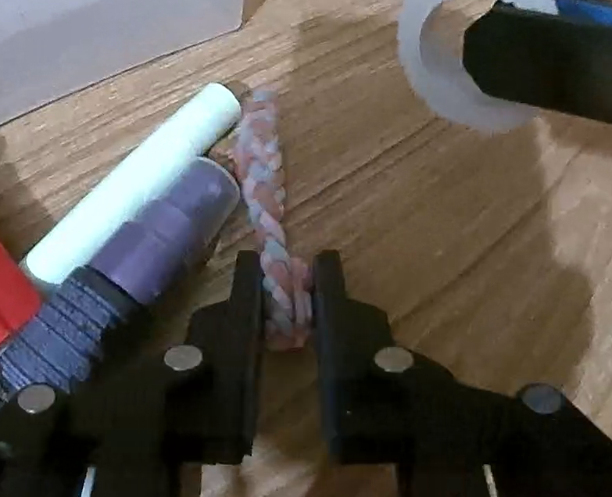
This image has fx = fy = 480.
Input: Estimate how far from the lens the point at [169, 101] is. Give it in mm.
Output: roughly 158 millimetres
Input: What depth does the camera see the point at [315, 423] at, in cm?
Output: roughly 12 centimetres
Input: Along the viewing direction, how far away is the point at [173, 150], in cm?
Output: roughly 13 centimetres
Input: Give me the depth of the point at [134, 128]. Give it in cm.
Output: roughly 15 centimetres
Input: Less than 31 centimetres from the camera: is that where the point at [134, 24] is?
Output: yes
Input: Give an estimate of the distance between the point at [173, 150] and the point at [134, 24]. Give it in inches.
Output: roughly 2 inches
